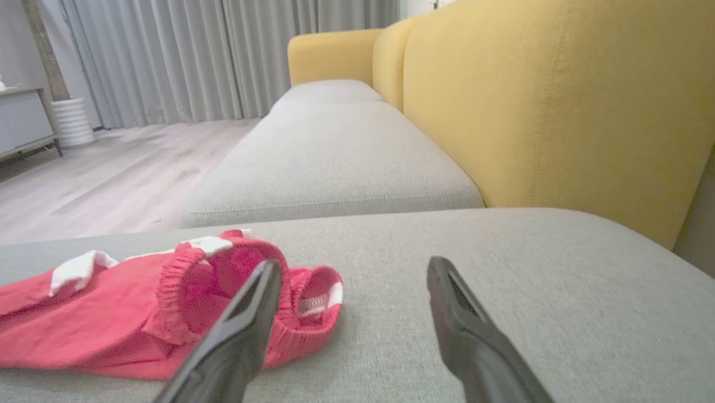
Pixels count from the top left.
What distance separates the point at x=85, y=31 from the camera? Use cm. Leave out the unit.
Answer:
335.6
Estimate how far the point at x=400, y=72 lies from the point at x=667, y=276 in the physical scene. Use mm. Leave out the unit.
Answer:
1468
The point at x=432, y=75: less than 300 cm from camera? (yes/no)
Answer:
yes
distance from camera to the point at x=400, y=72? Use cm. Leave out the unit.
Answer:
164.0
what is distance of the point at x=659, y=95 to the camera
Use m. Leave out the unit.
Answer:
0.513
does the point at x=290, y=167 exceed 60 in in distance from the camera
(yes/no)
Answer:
no
